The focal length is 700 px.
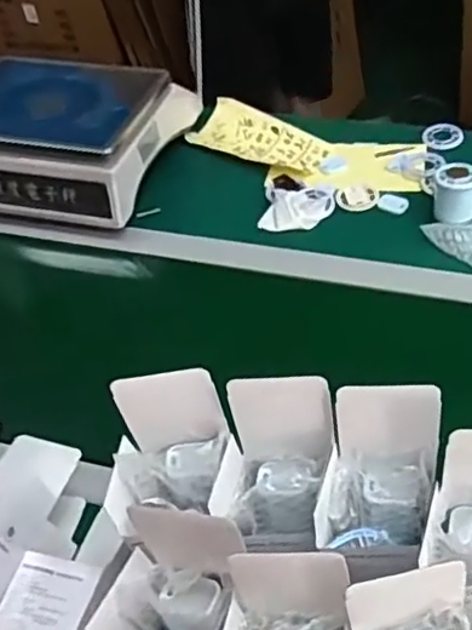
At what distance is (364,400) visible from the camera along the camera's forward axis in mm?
452

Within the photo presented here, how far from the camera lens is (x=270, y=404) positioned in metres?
0.479

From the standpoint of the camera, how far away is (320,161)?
1.016 meters

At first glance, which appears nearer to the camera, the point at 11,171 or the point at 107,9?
the point at 11,171

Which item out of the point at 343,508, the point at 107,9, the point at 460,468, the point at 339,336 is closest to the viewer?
the point at 460,468

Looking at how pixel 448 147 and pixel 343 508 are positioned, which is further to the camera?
pixel 448 147

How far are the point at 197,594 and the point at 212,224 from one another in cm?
59.5

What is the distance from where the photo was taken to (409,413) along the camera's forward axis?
0.453 meters

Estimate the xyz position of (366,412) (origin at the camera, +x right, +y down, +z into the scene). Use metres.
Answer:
(0.087, 0.065, 0.457)

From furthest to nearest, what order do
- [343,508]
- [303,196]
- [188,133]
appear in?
[188,133], [303,196], [343,508]

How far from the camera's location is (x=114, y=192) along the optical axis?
0.945 metres

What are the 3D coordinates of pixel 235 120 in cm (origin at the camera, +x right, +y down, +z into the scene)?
(0.5, -28.7, 110.0)

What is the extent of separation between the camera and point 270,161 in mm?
1042

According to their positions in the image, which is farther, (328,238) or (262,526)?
(328,238)

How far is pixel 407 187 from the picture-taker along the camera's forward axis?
94.5 cm

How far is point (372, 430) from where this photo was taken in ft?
1.529

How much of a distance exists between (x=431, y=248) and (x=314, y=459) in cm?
44.8

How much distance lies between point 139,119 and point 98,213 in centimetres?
13.4

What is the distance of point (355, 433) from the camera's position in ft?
1.545

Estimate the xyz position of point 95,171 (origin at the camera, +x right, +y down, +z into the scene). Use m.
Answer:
(-0.173, -0.177, 0.943)

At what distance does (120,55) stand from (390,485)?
1.522 metres

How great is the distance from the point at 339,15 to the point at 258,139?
1.254 meters

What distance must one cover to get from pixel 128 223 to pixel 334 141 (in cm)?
34.2
